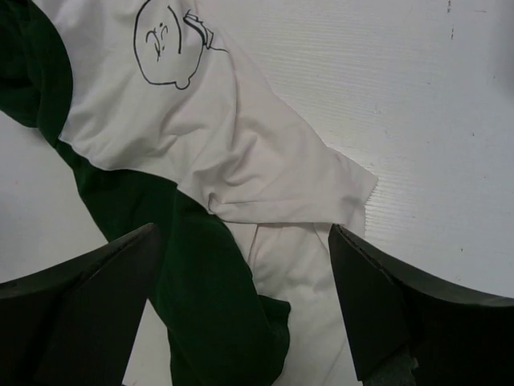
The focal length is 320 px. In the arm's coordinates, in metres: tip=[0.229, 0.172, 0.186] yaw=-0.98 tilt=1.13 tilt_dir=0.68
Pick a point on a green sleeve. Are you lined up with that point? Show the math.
Green sleeve: pixel (201, 281)
Going straight down, the gripper lands at: (282, 253)
Offset right in the image ≈ -0.067 m
Offset up in the image ≈ -0.028 m
Image right, in the arm's axes = (cos(yaw), sin(yaw)) = (cos(-0.98), sin(-0.98)) = (0.557, -0.830)
Image up, in the arm's axes = (-sin(yaw), cos(yaw)) = (0.830, 0.557)
Move = offset right · image right + offset up · image up = -0.067 · (0.557, -0.830) + (-0.028) · (0.830, 0.557) = (-0.061, 0.040) m
New position = tip + move = (0.229, 0.172) + (-0.061, 0.040) = (0.168, 0.212) m
Distance to move = √((-0.061)² + 0.040²) = 0.073 m
Lined up (within 0.02 m)? 0.073 ≥ 0.02, so no
